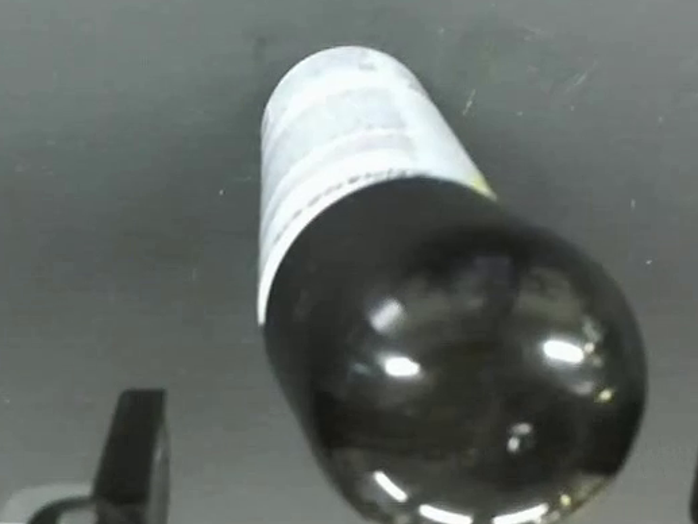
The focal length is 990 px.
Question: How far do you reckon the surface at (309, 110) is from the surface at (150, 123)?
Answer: About 8.3 cm.

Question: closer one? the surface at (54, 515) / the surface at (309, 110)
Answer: The closer one is the surface at (54, 515).

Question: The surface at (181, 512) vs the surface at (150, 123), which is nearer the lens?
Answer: The surface at (150, 123) sits closer.

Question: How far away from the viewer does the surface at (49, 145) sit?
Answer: I'd estimate 30.9 cm.

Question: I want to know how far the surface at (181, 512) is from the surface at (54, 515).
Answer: They're about 26.7 cm apart.

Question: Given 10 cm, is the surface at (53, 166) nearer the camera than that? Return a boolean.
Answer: False

